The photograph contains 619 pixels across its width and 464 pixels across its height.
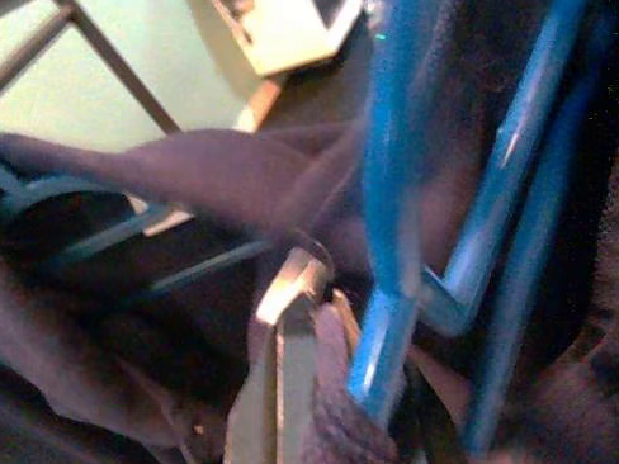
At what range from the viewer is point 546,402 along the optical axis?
0.121 metres

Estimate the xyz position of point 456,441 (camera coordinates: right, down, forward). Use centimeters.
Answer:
(2.0, 2.9, 7.2)

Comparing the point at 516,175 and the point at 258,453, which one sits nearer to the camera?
the point at 258,453

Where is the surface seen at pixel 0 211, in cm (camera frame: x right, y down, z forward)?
(-10.2, -0.7, 16.4)

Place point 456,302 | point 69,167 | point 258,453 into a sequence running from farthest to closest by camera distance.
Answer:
point 69,167 > point 456,302 > point 258,453

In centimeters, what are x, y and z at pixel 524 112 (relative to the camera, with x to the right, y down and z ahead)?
(4.0, -2.2, 9.8)

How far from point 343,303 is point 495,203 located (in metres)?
0.034

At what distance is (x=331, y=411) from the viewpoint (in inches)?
2.60

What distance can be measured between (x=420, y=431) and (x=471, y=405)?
0.053 meters

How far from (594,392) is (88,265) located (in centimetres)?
16.6

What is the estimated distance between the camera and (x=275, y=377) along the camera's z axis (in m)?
0.075

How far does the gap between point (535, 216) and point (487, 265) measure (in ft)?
0.063

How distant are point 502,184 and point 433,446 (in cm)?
5.1

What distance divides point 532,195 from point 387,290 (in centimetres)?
5.4

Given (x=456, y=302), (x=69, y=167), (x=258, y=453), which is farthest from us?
(x=69, y=167)

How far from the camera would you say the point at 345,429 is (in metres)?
0.064

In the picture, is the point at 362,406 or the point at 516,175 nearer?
the point at 362,406

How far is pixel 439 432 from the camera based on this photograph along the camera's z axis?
0.072 meters

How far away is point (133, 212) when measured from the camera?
0.180 metres

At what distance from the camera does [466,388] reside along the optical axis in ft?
0.395

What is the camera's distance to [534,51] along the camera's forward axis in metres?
0.100

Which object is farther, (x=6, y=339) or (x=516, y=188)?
(x=6, y=339)

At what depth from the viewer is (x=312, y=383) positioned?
0.071m
